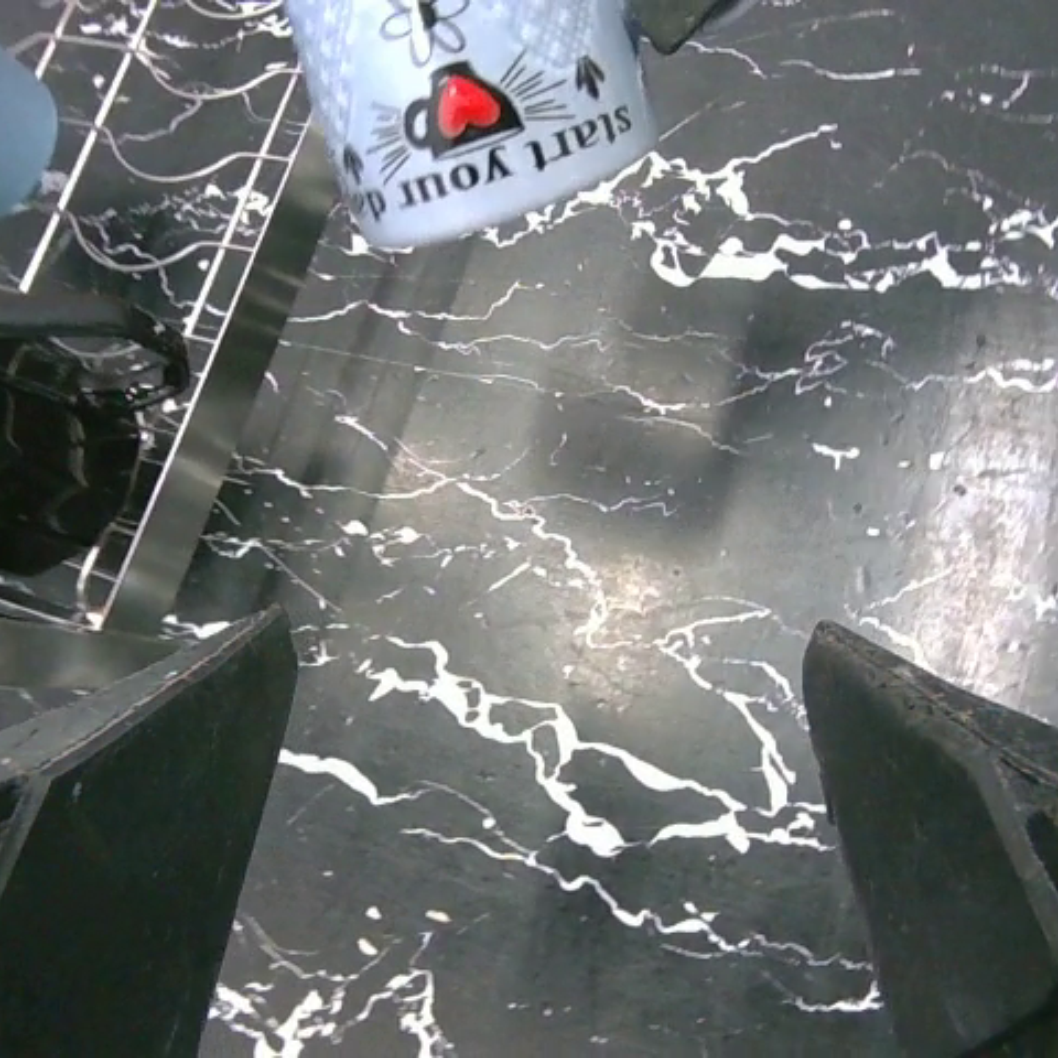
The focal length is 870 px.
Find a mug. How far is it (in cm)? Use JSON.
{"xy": [470, 115], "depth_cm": 15.4}
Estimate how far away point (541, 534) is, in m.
0.327
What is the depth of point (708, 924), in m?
0.288
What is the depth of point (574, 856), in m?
0.301
